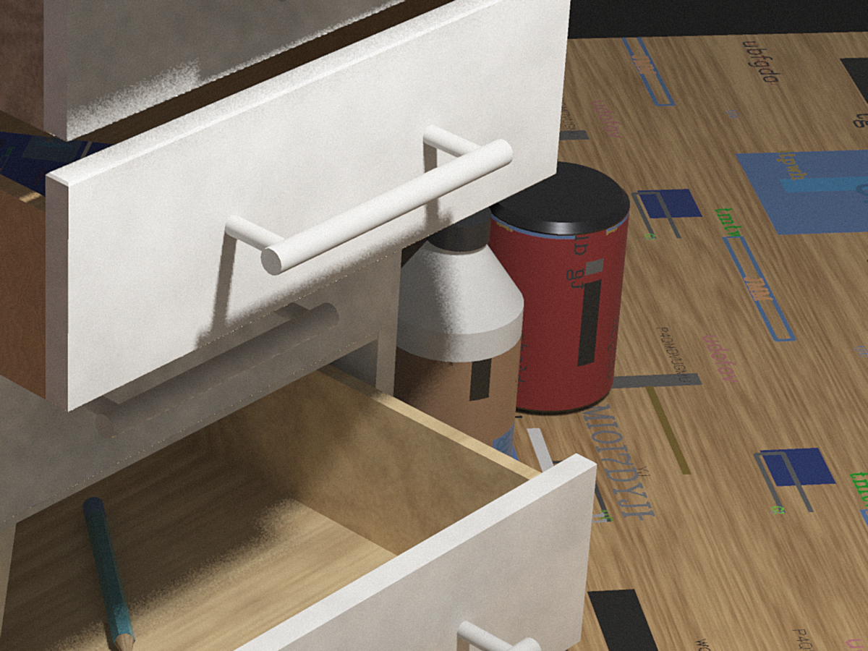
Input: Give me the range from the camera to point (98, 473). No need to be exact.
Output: 5 feet
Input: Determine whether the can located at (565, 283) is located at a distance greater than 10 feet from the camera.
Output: No
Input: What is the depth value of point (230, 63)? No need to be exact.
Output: 4 feet
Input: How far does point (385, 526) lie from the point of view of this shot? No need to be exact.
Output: 5 feet
